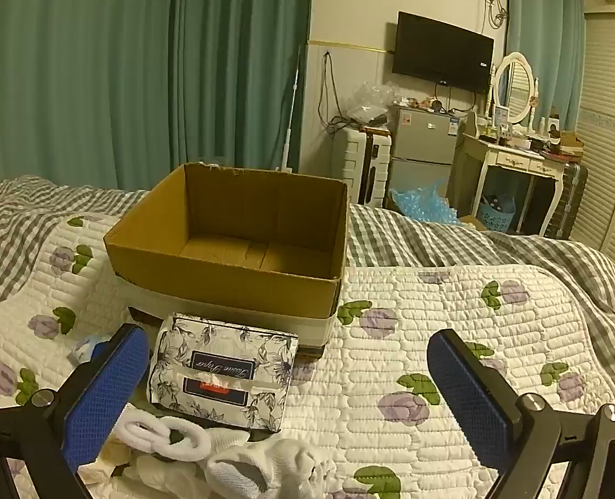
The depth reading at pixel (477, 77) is 1.86 metres.
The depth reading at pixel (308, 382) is 0.31 metres.
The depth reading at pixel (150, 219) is 0.35 metres.
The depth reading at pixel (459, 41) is 1.75 metres.
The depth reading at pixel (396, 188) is 1.89 metres.
